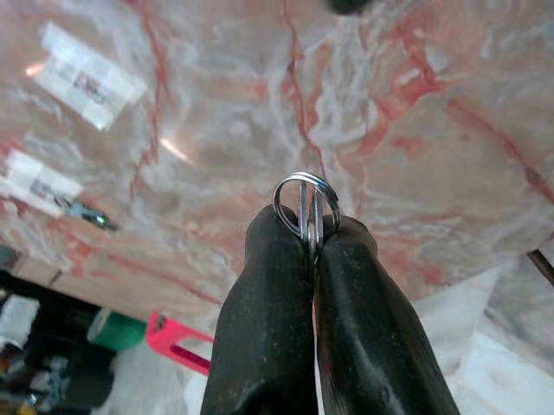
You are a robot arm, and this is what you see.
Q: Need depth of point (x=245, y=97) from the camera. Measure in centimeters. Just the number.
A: 41.3
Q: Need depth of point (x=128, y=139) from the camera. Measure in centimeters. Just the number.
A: 46.2
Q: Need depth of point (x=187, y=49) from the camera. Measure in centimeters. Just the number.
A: 37.9
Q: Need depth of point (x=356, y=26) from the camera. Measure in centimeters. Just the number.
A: 35.3
